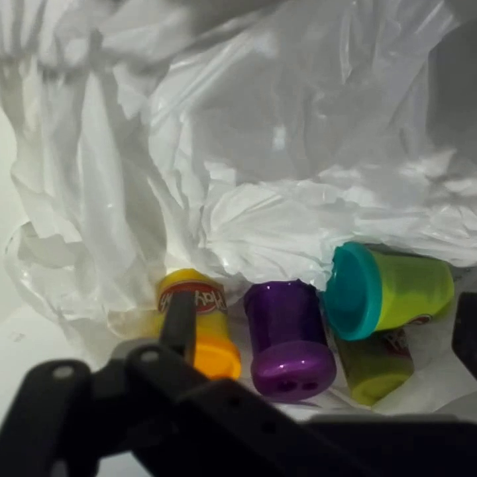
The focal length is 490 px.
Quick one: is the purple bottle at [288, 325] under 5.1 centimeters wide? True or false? true
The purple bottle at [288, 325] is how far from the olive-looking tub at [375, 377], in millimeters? 53
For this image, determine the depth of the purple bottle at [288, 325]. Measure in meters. 0.256
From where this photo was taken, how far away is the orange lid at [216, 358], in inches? 9.5
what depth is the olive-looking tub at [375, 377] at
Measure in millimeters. 256
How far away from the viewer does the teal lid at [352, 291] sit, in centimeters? 24.7
